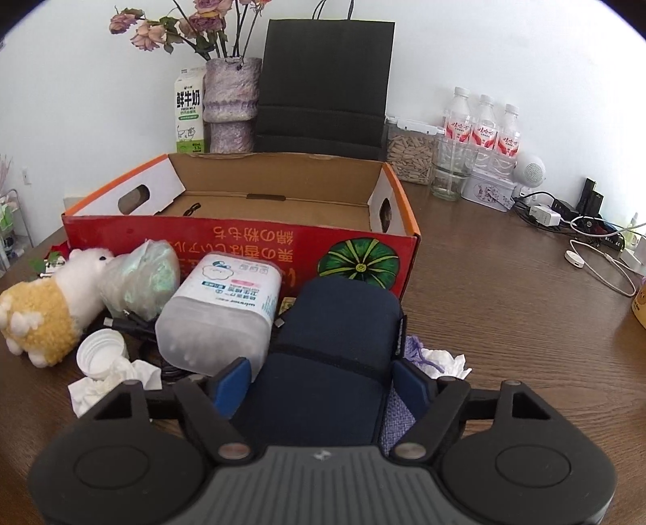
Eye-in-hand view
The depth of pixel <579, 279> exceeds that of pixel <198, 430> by twenty-seven centimetres.
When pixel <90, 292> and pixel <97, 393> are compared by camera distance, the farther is pixel <90, 292>.
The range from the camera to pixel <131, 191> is thirty centimetres.
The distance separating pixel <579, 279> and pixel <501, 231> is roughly fifteen centimetres.
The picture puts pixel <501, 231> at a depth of forty-two centimetres.
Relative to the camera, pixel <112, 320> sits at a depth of seventeen centimetres.
